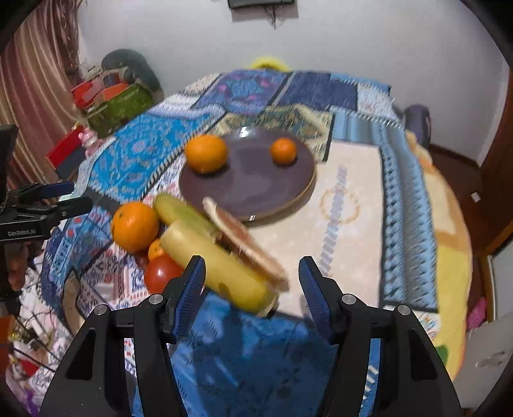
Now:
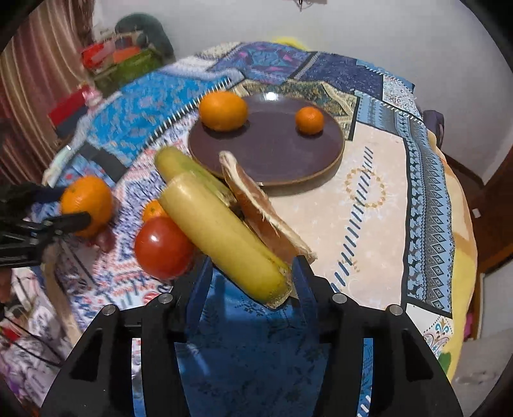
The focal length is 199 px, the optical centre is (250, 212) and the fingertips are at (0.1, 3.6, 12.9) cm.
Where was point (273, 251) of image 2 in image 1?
[255, 272]
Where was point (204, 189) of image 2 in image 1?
[194, 232]
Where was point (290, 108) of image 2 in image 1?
[265, 142]
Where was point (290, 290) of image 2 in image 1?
[272, 302]
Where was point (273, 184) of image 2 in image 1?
[253, 216]
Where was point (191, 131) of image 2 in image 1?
[181, 174]
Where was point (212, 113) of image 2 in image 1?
[196, 157]
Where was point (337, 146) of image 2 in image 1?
[309, 172]
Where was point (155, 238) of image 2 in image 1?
[161, 273]
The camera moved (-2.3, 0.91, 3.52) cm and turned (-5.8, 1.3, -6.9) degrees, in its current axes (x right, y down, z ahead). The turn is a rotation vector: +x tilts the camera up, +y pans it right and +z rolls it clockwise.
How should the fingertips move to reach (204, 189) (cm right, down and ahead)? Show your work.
In image 1: (194, 232)
Lens distortion: small
Without the rotation = (194, 232) rotated by (5.8, -1.3, 6.9) degrees = (189, 205)
Disparity in y = 205 − 189 = 16 px
Pixels from centre = 205 − 212 = -7 px
Depth = (focal length × move down − pixels from centre × move ahead) / disparity = (199 × 0.91 − (-7) × 3.52) / 16 = (181.09 − (-24.64)) / 16 = 205.73 / 16 = 12.9 cm
Right of the camera = (x − centre x) × depth / focal length = (204 − 250) × 12.9 / 199 = -3.0 cm
Down from the camera = (y − centre y) × depth / focal length = (189 − 212) × 12.9 / 199 = -1.5 cm
From the fingertips = (right, down, depth) − fingertips = (-3.0, -1.5, 12.9) − (0.1, 3.6, 12.9) = (-3.1, -5.1, 0.0) cm
Is that point where the fingertips would close? no
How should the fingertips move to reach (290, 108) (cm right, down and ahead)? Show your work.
In image 1: (265, 142)
Lens distortion: too large to triangulate
Depth ≈ 26.4 cm
Right of the camera ≈ 5.9 cm
Down from the camera ≈ -15.5 cm
From the fingertips = (right, down, depth) − fingertips = (5.9, -15.5, 26.4) − (0.1, 3.6, 12.9) = (5.8, -19.1, 13.5) cm
Is that point where the fingertips would close? no
